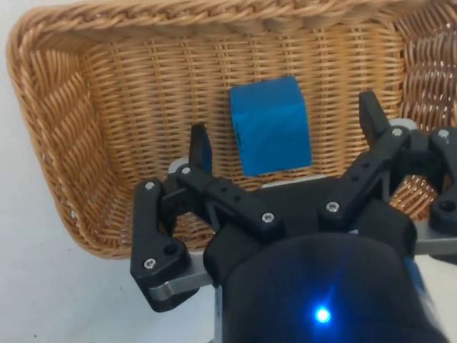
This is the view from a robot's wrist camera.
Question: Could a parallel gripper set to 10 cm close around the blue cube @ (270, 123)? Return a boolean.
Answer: True

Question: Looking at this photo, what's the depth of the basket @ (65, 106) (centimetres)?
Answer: 31 cm.

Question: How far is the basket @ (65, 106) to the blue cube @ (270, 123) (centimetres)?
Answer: 14 cm.

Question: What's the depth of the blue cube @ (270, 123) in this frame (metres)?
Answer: 0.28 m.

